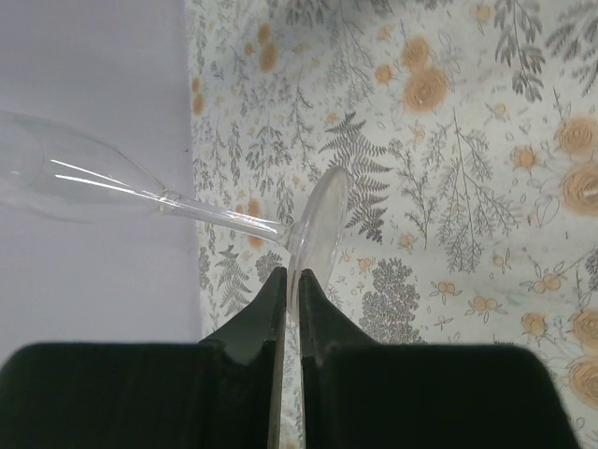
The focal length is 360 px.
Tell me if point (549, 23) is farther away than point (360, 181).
no

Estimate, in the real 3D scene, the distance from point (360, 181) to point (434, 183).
around 9.0 centimeters

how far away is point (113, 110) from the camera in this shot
around 61.2 centimeters

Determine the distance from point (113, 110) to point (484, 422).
around 70.5 centimeters

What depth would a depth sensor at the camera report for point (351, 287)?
around 43.5 centimeters

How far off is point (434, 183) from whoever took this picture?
around 36.0 centimeters

